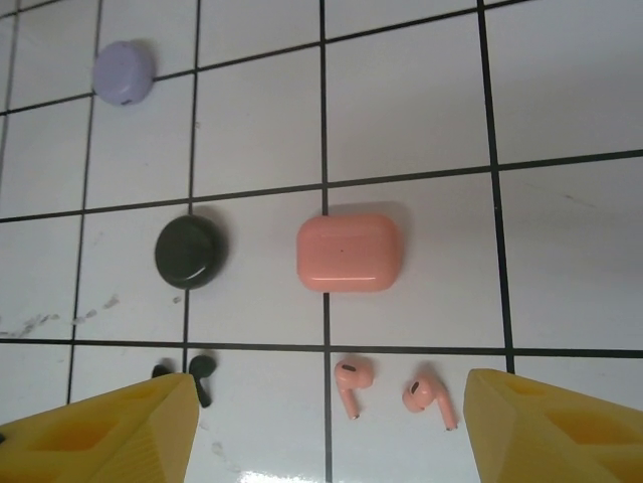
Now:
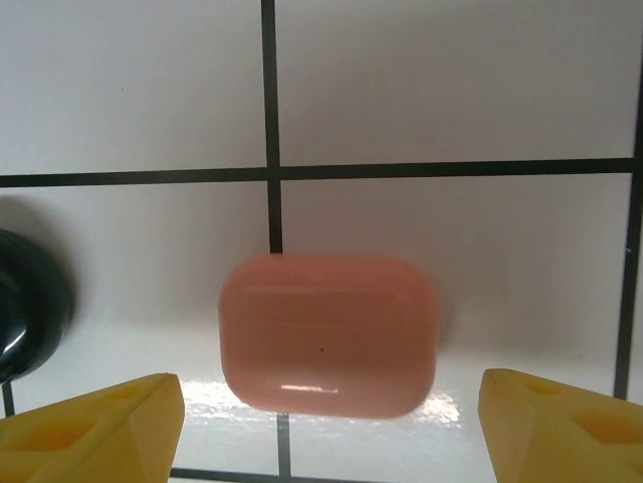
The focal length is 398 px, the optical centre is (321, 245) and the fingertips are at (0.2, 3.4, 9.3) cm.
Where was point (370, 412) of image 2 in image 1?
[367, 288]
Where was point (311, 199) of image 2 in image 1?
[342, 195]
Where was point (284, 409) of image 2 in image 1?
[326, 289]
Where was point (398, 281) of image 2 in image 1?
[377, 220]
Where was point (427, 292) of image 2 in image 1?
[393, 228]
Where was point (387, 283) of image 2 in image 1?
[372, 220]
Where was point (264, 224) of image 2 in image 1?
[320, 208]
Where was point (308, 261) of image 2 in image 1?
[338, 215]
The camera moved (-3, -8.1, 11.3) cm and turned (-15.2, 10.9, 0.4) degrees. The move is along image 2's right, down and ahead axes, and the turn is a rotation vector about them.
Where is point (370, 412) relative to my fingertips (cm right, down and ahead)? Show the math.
In image 1: (367, 288)
Lens distortion: small
Corrected for the turn = (367, 288) rotated by (15.2, -10.9, -0.4) degrees = (291, 181)
Parallax in y = 181 - 412 = -231 px
Pixels from centre = 181 - 245 = -64 px
Depth = (focal length · move down - pixels from centre · move ahead) / parallax = (398 · (-8.1) - (-64) · 11.3) / (-231) = (-3223.8 - (-723.2)) / (-231) = -2500.6 / (-231) = 10.8 cm
Right of the camera = (x - centre x) · depth / focal length = (370 - 321) · 10.8 / 398 = 1.3 cm
Down from the camera = (y - centre y) · depth / focal length = (412 - 245) · 10.8 / 398 = 4.5 cm
Offset = (right, down, depth) - fingertips = (1.3, 4.5, 10.8) - (0.2, 3.4, 9.3) = (1.1, 1.1, 1.5) cm
Between the fingers? maybe
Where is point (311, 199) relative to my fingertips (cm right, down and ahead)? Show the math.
In image 1: (342, 195)
Lens distortion: small
Corrected for the turn = (342, 195) rotated by (15.2, -10.9, -0.4) degrees = (263, 80)
Parallax in y = 80 - 199 = -119 px
Pixels from centre = 80 - 245 = -165 px
Depth = (focal length · move down - pixels from centre · move ahead) / parallax = (398 · (-8.1) - (-165) · 11.3) / (-119) = (-3223.8 - (-1864.5)) / (-119) = -1359.3 / (-119) = 11.4 cm
Right of the camera = (x - centre x) · depth / focal length = (311 - 321) · 11.4 / 398 = -0.3 cm
Down from the camera = (y - centre y) · depth / focal length = (199 - 245) · 11.4 / 398 = -1.3 cm
Offset = (right, down, depth) - fingertips = (-0.3, -1.3, 11.4) - (0.2, 3.4, 9.3) = (-0.5, -4.7, 2.1) cm
Between the fingers? no
